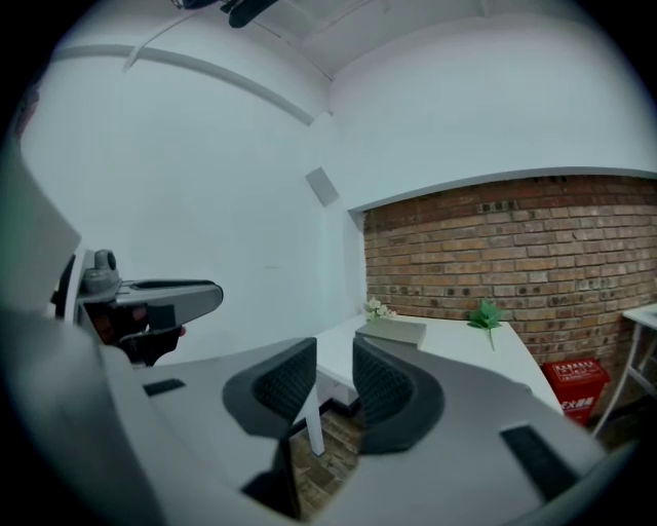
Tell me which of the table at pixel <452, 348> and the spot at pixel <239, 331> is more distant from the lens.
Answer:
the spot at pixel <239, 331>
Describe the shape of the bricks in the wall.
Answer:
The bricks are rectangular, with their long sides running horizontally.
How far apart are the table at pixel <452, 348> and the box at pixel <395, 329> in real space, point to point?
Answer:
22.1 cm
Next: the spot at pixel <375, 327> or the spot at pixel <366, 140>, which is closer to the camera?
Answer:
the spot at pixel <375, 327>
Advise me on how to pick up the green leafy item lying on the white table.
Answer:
Grip it gently by its thin stem so the leaves aren't crushed.
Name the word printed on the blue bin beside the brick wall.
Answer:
The bin is red, not blue.
